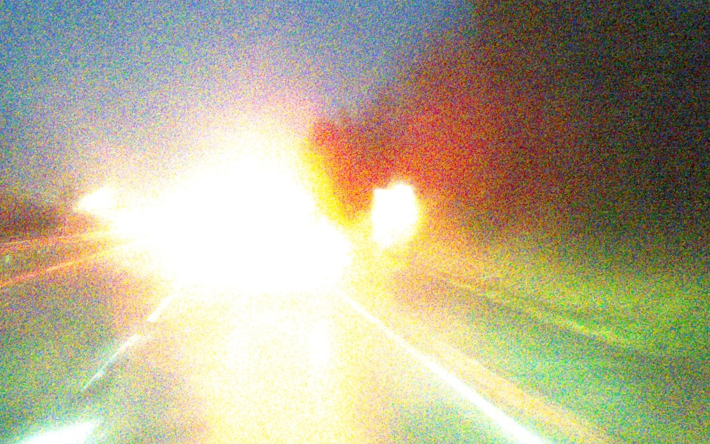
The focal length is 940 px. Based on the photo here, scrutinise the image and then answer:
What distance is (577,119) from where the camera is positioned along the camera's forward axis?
27401 mm

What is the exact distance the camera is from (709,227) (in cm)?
1750

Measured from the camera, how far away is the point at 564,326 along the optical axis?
42.6ft

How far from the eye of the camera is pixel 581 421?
7054 millimetres

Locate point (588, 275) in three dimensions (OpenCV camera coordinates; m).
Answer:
(4.43, 0.97, 18.29)

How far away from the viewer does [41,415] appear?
22.4 ft

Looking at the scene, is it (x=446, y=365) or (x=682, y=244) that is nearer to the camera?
(x=446, y=365)

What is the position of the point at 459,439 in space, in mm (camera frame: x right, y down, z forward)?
(729, 1461, 6686)

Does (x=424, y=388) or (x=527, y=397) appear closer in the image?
(x=527, y=397)

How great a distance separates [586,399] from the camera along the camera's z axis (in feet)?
25.0

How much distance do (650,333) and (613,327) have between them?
0.79 meters

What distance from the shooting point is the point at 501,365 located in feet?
30.8

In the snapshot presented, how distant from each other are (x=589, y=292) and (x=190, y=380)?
1035 centimetres

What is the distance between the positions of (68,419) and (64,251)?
25.7m

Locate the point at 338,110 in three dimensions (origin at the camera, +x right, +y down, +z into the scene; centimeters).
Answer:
(-69, -453, 4011)

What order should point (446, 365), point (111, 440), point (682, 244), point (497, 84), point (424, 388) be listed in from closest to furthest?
1. point (111, 440)
2. point (424, 388)
3. point (446, 365)
4. point (682, 244)
5. point (497, 84)

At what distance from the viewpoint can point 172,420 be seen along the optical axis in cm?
709

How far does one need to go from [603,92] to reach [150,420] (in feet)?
76.6

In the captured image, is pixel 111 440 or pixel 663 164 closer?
pixel 111 440

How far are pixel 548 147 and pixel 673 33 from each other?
10900mm

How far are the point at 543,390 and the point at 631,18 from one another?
14075 mm

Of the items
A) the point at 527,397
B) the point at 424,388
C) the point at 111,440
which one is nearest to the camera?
the point at 111,440

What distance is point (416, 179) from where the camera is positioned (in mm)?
40203
